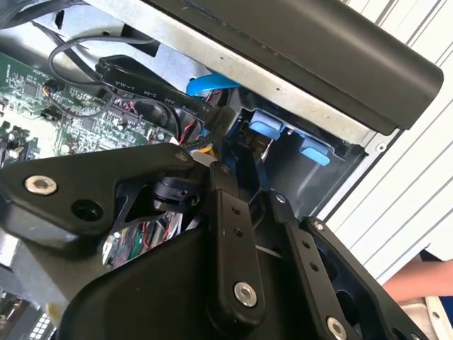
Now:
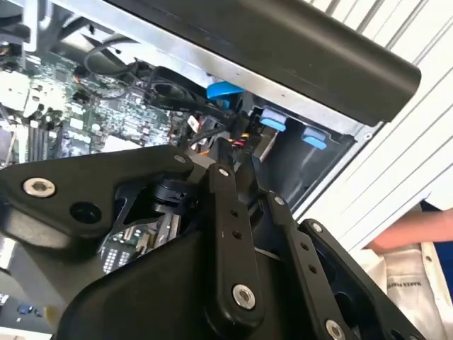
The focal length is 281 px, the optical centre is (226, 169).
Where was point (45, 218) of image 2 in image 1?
on the gripper
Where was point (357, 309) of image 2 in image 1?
on the gripper
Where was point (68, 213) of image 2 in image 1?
on the gripper
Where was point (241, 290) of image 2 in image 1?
on the gripper
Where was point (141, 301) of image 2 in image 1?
on the gripper
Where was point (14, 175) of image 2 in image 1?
on the gripper
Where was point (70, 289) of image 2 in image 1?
on the gripper
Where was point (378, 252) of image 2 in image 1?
hidden
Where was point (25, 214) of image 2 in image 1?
on the gripper
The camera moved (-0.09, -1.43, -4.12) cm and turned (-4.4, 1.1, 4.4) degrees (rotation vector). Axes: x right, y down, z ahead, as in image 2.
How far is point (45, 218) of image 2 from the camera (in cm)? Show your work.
Match in image 1: it moves with the camera, so can't triangulate
Estimated depth ≈ 6.0 cm
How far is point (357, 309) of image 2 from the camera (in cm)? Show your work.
Match in image 1: it moves with the camera, so can't triangulate
Estimated depth ≈ 8.8 cm
